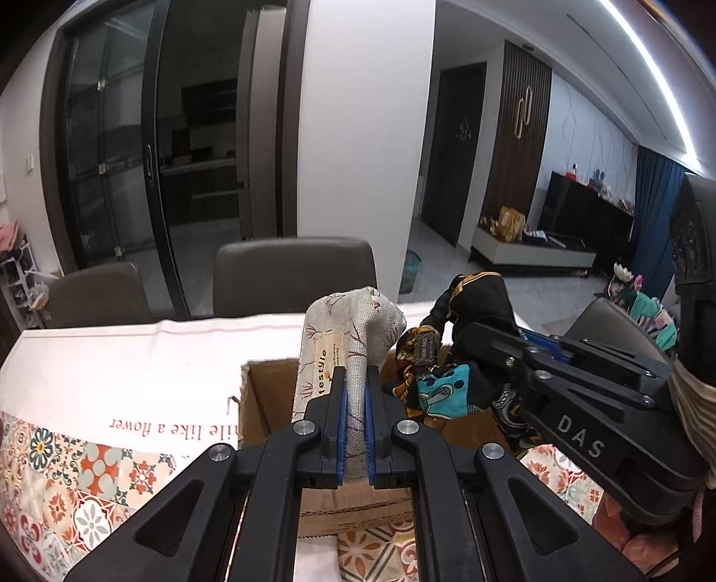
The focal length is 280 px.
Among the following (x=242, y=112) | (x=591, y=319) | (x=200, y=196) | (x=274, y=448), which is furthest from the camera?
(x=200, y=196)

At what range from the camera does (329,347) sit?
117 millimetres

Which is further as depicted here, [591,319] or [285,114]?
[285,114]

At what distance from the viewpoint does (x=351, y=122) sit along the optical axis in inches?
40.70

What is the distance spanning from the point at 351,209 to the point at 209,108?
8.782 feet

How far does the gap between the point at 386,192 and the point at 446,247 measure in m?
1.79

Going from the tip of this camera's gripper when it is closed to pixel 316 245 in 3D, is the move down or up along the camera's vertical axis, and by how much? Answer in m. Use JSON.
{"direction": "up", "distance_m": 0.166}

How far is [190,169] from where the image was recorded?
96.16 inches

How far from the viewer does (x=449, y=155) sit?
271.5 cm

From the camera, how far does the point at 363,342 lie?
10.3cm

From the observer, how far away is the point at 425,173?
3.24m

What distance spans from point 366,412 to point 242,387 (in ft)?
0.56

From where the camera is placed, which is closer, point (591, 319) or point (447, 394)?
point (447, 394)

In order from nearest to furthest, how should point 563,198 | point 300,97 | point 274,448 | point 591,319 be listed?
point 274,448 → point 591,319 → point 300,97 → point 563,198

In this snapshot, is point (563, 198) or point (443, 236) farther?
point (443, 236)

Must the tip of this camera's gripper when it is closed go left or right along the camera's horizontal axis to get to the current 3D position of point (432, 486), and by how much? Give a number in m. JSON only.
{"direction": "right", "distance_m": 0.018}

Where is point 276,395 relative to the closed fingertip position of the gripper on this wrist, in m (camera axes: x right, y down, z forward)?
(-0.083, 0.062, 0.142)

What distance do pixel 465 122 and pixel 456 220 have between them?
1.13 meters

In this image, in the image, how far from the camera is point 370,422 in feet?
0.27

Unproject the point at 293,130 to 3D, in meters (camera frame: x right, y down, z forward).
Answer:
(-0.268, -0.758, 1.003)

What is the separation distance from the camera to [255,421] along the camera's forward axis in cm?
23.4

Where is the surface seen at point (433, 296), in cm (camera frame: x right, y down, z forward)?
(59.1, -5.9, 201.1)

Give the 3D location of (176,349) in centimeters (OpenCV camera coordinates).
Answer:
(-33.7, 8.5, 43.5)

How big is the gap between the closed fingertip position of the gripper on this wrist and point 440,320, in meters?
0.07

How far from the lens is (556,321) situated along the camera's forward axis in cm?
187.6

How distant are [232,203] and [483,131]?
2.79m

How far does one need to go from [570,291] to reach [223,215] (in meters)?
4.06
